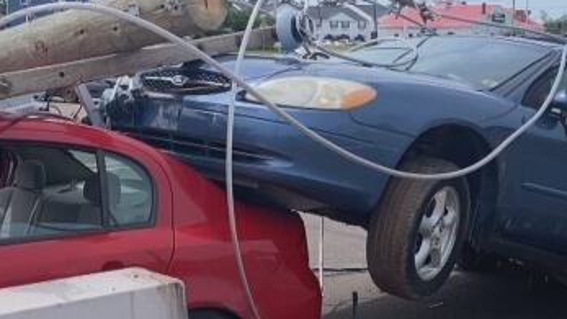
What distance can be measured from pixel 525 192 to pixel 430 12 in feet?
3.97

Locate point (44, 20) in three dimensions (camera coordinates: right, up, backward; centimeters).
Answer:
(-112, 66, -486)

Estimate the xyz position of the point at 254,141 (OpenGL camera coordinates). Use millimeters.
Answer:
(-136, 82, -4808)

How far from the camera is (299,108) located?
4.90m

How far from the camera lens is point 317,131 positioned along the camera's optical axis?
4.79 metres

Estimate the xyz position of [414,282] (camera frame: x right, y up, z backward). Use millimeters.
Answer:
(610, -577, -5043)

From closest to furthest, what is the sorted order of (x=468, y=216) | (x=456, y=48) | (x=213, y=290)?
(x=213, y=290) < (x=468, y=216) < (x=456, y=48)

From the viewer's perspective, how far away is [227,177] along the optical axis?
434 centimetres

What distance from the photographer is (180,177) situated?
450 cm

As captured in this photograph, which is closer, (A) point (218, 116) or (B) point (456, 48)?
(A) point (218, 116)

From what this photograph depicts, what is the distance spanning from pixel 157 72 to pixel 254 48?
593 mm

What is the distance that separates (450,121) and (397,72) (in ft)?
1.32

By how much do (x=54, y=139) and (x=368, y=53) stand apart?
3.31 metres

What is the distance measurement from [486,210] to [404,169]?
2.32 feet

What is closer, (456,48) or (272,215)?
(272,215)

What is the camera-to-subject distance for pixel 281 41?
5175mm

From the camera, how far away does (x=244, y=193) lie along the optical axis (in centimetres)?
494

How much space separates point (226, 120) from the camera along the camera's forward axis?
491 cm

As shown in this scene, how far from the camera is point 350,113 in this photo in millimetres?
4881

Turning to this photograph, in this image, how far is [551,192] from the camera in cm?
592

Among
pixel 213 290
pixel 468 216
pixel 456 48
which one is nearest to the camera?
pixel 213 290

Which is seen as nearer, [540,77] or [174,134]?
[174,134]

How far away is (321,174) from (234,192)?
0.44m
